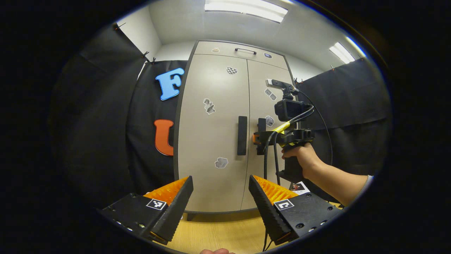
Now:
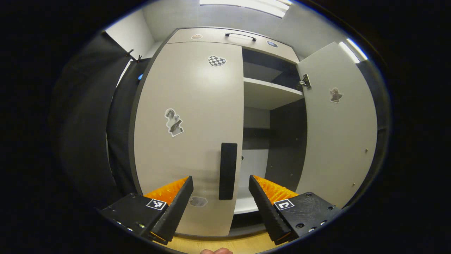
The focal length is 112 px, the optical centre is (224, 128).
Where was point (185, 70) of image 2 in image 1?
[213, 76]
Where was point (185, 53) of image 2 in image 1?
[210, 64]
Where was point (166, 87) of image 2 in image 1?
[202, 86]
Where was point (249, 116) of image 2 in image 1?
hidden
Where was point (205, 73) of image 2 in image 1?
[225, 80]
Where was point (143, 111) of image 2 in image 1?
[186, 100]
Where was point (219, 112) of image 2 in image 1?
[235, 102]
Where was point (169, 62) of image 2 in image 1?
[200, 70]
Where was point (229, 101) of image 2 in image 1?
[241, 96]
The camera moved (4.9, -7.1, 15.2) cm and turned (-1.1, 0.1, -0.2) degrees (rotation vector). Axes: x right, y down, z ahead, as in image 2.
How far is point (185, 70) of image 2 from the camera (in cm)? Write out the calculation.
Same point in image 1: (213, 76)
Lens distortion: too large to triangulate
Depth by eye: about 22.0 cm
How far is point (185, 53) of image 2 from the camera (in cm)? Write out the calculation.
Same point in image 1: (210, 64)
Lens distortion: too large to triangulate
Depth by eye: about 22.4 cm
